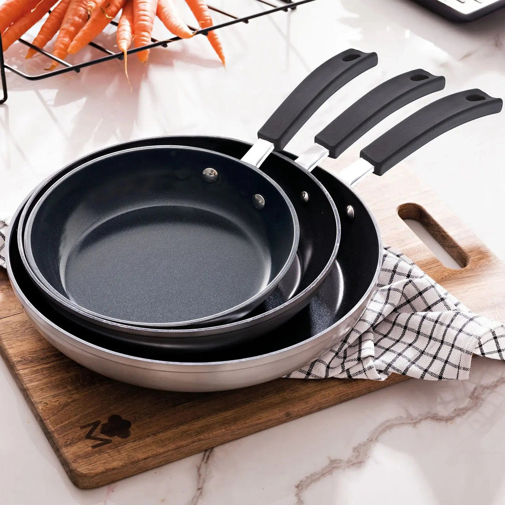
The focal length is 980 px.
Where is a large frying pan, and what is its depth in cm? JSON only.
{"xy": [292, 334], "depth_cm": 69.6}
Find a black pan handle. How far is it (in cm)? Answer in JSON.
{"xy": [377, 108], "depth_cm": 77.5}
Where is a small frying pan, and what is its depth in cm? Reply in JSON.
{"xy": [178, 223], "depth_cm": 78.6}
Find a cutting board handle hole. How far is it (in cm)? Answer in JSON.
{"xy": [434, 236], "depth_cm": 82.6}
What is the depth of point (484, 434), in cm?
67.5
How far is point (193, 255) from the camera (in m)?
0.752
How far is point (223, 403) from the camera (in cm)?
67.1
